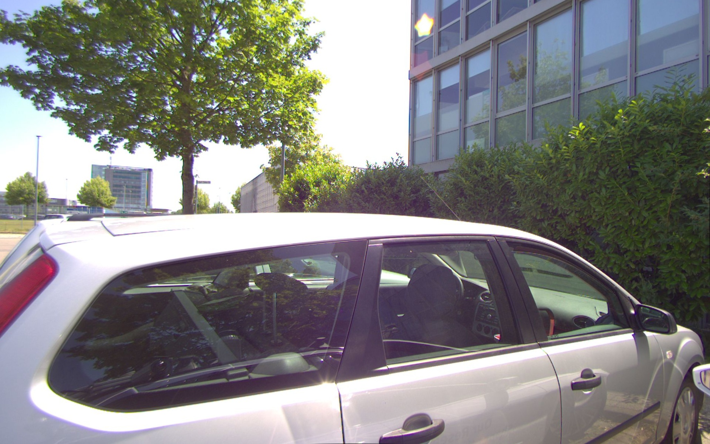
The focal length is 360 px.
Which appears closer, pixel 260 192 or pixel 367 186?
pixel 367 186

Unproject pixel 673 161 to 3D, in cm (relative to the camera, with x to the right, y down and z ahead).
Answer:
(373, -71, 429)

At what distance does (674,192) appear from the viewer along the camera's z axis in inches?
166

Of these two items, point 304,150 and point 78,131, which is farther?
point 304,150

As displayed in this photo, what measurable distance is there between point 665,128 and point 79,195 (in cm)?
8949

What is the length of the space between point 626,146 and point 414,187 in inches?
202

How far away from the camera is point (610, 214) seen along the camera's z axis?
4734 mm

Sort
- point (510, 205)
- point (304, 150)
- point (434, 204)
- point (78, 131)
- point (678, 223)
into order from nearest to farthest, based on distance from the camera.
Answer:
point (678, 223) → point (510, 205) → point (434, 204) → point (78, 131) → point (304, 150)

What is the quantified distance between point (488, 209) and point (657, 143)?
9.44ft

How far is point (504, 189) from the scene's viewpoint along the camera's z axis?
690 cm

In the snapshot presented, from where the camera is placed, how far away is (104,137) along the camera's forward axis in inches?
398

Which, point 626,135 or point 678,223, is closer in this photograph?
point 678,223

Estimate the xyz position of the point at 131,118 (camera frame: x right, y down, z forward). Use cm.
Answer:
(-513, -233, 828)

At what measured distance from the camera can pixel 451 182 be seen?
26.2 feet

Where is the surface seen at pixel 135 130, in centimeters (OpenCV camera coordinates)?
(-597, -244, 976)

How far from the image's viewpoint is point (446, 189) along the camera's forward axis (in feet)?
25.8

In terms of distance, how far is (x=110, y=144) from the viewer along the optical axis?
10.3m

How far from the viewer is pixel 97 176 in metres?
73.9

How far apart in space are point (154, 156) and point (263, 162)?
861 cm

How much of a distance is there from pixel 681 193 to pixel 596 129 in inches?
49.2

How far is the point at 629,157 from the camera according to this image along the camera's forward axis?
15.1 ft

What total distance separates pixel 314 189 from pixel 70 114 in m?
6.58

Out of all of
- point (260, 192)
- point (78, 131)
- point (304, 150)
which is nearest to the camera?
point (78, 131)
